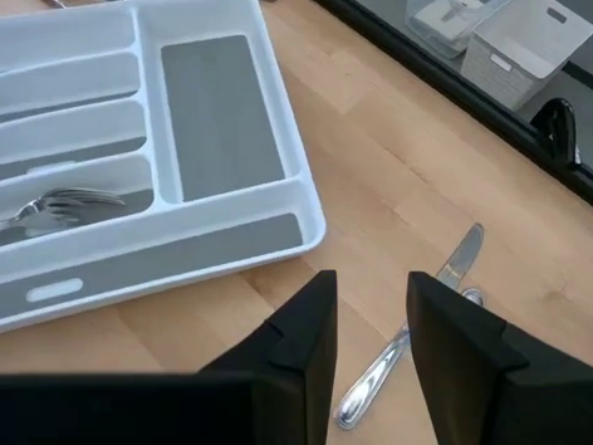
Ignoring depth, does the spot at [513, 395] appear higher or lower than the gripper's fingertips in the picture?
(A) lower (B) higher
(A)

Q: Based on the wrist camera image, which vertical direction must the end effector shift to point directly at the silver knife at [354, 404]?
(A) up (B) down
(B)

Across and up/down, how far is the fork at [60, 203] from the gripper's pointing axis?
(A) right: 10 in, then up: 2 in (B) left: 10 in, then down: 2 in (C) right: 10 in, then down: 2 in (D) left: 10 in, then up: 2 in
(B)

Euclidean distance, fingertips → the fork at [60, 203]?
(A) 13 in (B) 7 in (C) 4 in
(A)

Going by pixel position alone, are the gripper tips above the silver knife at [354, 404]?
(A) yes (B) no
(A)

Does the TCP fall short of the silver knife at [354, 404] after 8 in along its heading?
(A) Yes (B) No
(B)

